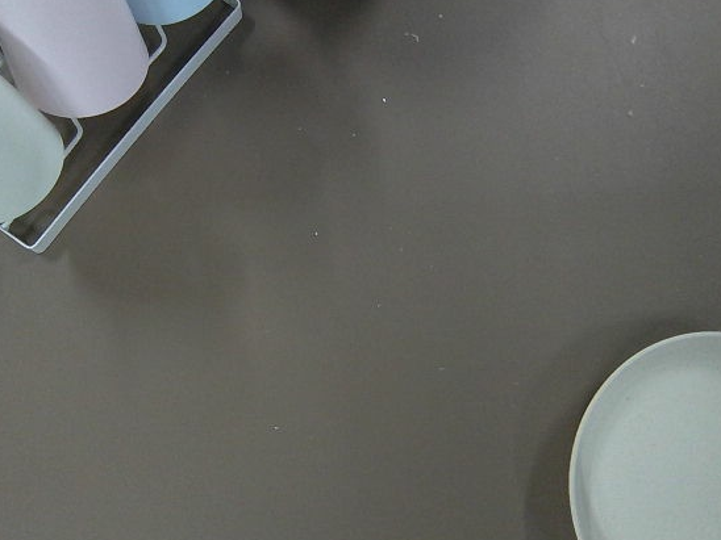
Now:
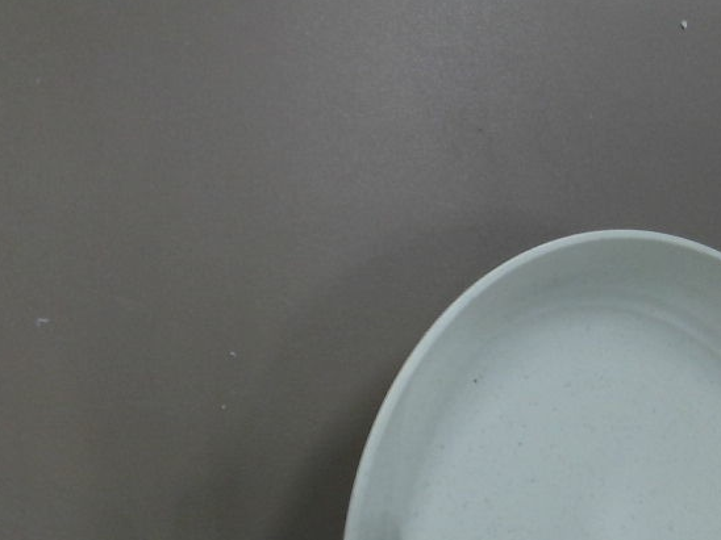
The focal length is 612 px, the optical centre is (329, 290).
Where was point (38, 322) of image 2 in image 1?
[433, 367]
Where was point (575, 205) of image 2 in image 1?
[687, 303]
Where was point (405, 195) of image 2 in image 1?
[592, 303]
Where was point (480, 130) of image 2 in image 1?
[633, 265]
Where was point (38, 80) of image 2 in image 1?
[425, 261]
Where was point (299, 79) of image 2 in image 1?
[538, 248]
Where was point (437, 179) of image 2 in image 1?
[608, 294]
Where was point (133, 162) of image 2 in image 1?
[465, 295]
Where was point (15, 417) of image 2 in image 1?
[428, 405]
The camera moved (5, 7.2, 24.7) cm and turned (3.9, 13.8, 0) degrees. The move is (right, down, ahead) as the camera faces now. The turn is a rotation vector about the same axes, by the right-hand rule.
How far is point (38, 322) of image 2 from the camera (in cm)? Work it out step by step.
In image 1: (433, 367)
Lens distortion: small
Without the rotation = (433, 367) rotated by (-3.9, -13.8, 0) degrees = (285, 409)
Disparity in x = 285 - 38 = 247 px
Pixels from centre = 285 - 329 = -44 px
Depth = (focal length · move right - pixels from centre · move ahead) / disparity = (612 · 5 - (-44) · 24.7) / 247 = (3060 - (-1086.8)) / 247 = 4146.8 / 247 = 16.8 cm
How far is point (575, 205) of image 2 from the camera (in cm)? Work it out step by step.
In image 1: (687, 303)
Lens distortion: small
Without the rotation = (687, 303) rotated by (-3.9, -13.8, 0) degrees = (511, 342)
Disparity in y = 342 - 205 = 137 px
Pixels from centre = 342 - 290 = 52 px
Depth = (focal length · move down - pixels from centre · move ahead) / disparity = (612 · 7.2 - 52 · 24.7) / 137 = (4406.4 - 1284.4) / 137 = 3122 / 137 = 22.8 cm
